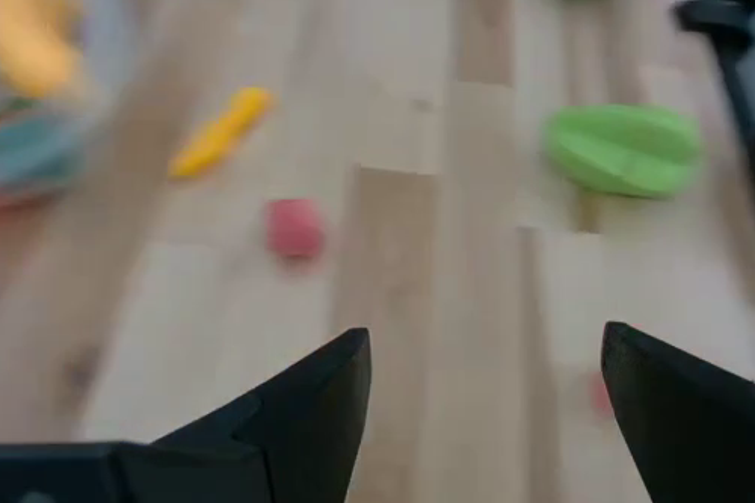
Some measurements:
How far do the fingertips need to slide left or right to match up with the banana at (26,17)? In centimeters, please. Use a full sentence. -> Centering the tool tip on the banana at (26,17) calls for a sideways translation of 21.0 cm left.
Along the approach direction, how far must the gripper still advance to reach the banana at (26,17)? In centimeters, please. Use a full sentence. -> Along where the gripper points, the separation between its tips and the banana at (26,17) is 16.4 cm.
